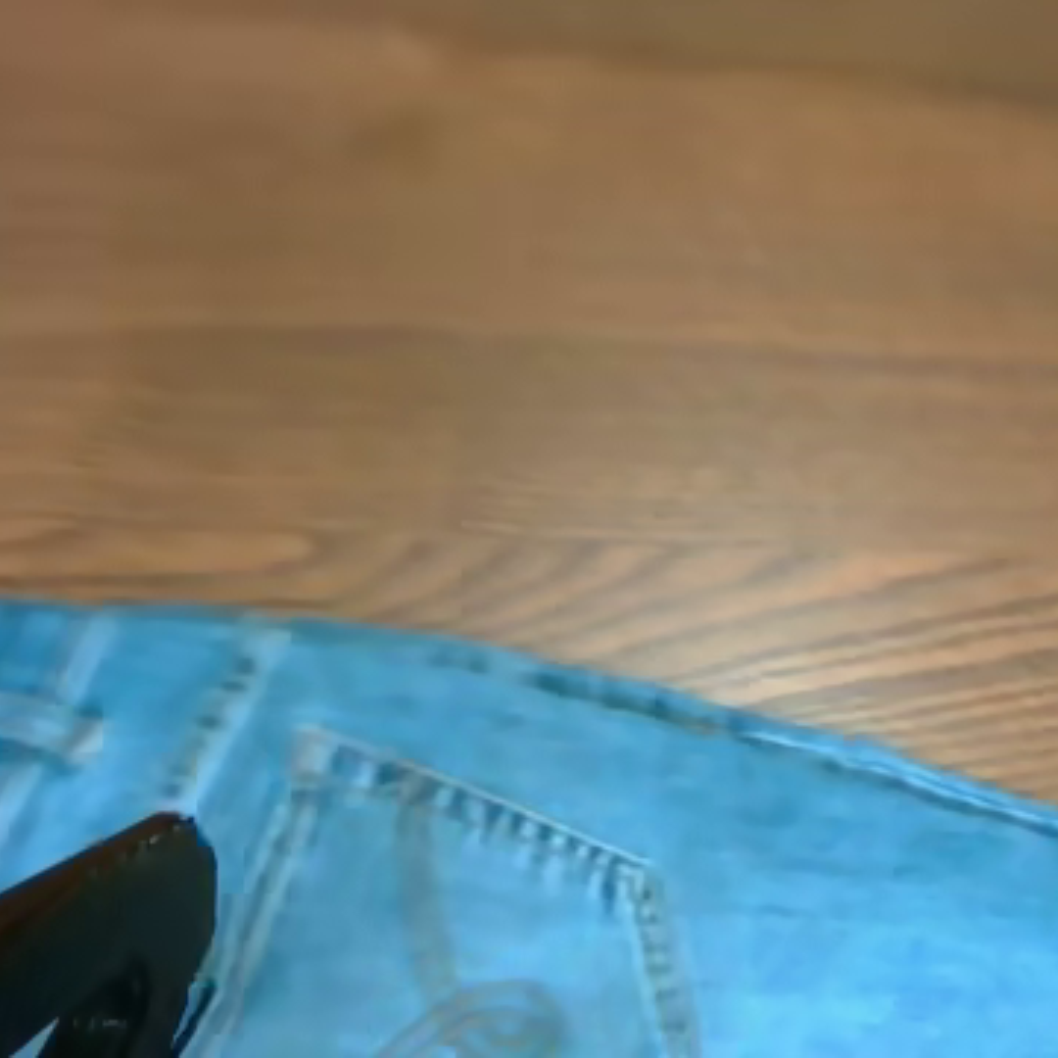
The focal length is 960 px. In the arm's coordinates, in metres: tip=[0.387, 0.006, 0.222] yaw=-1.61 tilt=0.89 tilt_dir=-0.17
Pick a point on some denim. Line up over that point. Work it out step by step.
Denim: pixel (559, 862)
Where the gripper would land: (544, 926)
Error right in the picture ~ 0.003 m
Error up in the picture ~ 0.019 m
Picture right, in the arm's axes = (cos(yaw), sin(yaw)) = (cos(-1.61), sin(-1.61)) = (-0.039, -0.999)
Picture up, in the arm's axes = (-sin(yaw), cos(yaw)) = (0.999, -0.039)
Move = error right * picture right + error up * picture up = 0.003 * (-0.039, -0.999) + 0.019 * (0.999, -0.039) = (0.019, -0.004) m
Goal = tip + move = (0.387, 0.006) + (0.019, -0.004) = (0.406, 0.002) m
Length of the move = sqrt(0.019**2 + (-0.004)**2) = 0.019 m
Lined up to begin with (within 0.02 m)? 0.019 < 0.02, so yes
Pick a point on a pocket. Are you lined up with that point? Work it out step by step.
Pocket: pixel (448, 930)
Where the gripper would land: (544, 926)
Error right in the picture ~ -0.028 m
Error up in the picture ~ -0.001 m
Picture right, in the arm's axes = (cos(yaw), sin(yaw)) = (cos(-1.61), sin(-1.61)) = (-0.039, -0.999)
Picture up, in the arm's axes = (-sin(yaw), cos(yaw)) = (0.999, -0.039)
Move = error right * picture right + error up * picture up = -0.028 * (-0.039, -0.999) + (-0.001) * (0.999, -0.039) = (0.000, 0.028) m
Goal = tip + move = (0.387, 0.006) + (0.000, 0.028) = (0.387, 0.034) m
Length of the move = sqrt(0.000**2 + 0.028**2) = 0.028 m
Lined up (within 0.02 m)? 0.028 >= 0.02, so no
